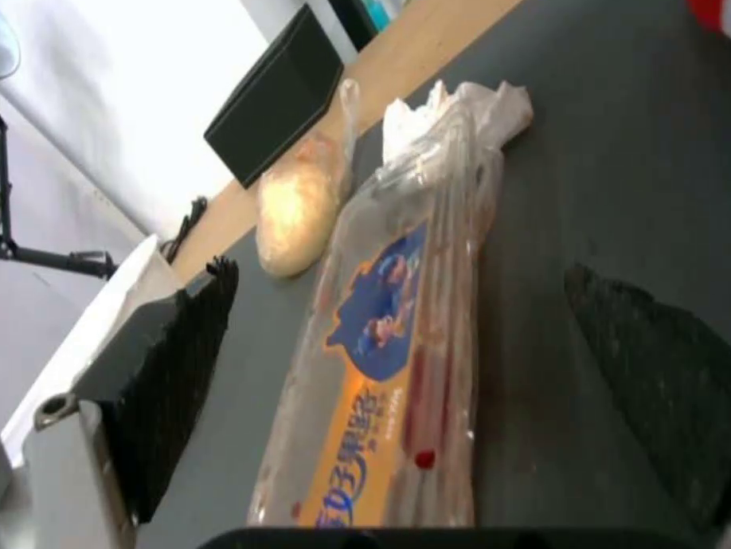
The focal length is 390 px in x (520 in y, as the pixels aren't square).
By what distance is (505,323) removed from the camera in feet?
0.56

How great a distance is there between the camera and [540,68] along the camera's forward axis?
0.25m

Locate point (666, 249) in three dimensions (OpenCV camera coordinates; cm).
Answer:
(10.9, -0.7, 13.9)

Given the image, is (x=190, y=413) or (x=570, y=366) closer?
(x=190, y=413)

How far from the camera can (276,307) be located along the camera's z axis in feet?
1.11

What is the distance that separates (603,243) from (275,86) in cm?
50.1

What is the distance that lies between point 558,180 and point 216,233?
588 mm

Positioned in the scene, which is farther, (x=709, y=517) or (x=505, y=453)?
(x=505, y=453)

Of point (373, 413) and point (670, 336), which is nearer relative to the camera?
point (670, 336)

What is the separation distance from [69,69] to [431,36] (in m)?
0.74

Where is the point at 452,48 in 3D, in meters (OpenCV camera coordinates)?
(0.084, -0.164, 0.373)

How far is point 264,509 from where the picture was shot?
0.15 meters

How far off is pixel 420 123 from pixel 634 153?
0.15 metres

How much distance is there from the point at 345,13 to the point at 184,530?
27.86 inches

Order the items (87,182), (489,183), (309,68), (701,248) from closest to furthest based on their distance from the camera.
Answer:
(701,248) → (489,183) → (309,68) → (87,182)

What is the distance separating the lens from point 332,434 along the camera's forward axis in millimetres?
153

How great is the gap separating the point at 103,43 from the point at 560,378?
2.883 ft

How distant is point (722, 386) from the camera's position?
2.71 inches

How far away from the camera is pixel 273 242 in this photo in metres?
0.33

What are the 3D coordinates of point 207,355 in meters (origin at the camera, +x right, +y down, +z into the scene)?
(-0.042, 0.016, 0.104)

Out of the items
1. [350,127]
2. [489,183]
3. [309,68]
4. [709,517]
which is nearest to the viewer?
[709,517]

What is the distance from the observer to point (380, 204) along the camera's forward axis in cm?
23.3

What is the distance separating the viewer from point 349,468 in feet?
0.46
